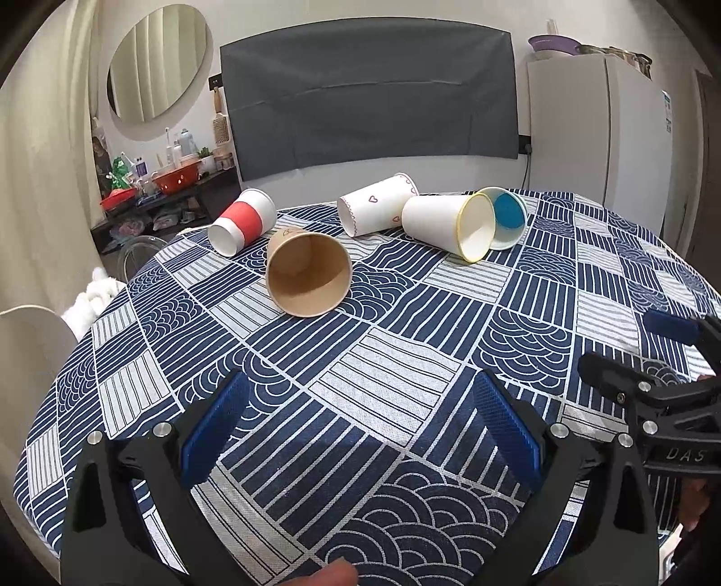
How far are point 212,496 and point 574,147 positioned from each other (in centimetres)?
119.4

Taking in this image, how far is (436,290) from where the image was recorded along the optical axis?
9.51 inches

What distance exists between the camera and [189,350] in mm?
203

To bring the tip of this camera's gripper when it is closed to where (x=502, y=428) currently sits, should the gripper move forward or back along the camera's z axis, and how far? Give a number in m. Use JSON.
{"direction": "back", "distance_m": 0.050}

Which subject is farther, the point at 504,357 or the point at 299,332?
the point at 299,332

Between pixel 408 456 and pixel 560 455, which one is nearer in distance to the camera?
pixel 560 455

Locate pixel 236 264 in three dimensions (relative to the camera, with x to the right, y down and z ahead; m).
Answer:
(-0.154, -0.037, 0.326)

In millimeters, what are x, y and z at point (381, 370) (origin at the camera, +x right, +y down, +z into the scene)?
(15, 50, 176)

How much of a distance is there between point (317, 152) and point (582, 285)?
0.969 meters

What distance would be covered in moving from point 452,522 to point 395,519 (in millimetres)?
27

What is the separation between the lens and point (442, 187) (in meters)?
1.033

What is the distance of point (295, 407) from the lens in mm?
157

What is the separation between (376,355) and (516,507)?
13.3 centimetres

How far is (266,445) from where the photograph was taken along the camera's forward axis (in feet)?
0.442

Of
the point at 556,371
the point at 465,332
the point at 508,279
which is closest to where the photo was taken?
the point at 556,371

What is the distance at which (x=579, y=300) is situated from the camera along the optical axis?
20.5 cm

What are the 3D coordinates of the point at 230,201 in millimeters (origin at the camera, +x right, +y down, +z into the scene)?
(-477, -343, 914)

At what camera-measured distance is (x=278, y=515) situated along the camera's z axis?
10.0 cm

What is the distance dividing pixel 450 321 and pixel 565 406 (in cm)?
11.1

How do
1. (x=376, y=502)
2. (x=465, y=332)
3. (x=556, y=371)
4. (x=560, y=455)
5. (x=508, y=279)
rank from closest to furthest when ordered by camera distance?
(x=560, y=455)
(x=376, y=502)
(x=556, y=371)
(x=465, y=332)
(x=508, y=279)

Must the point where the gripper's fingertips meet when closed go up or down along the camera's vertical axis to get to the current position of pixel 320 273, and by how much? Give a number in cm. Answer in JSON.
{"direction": "up", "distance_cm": 5.5}

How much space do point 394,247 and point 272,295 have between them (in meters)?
0.169

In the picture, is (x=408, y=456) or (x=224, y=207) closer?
(x=408, y=456)

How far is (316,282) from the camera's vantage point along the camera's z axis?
0.263 meters

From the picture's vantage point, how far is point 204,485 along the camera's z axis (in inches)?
4.33

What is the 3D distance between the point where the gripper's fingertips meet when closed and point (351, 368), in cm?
5.1

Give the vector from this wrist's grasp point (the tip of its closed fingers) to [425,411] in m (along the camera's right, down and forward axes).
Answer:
(0.039, 0.033, 0.016)
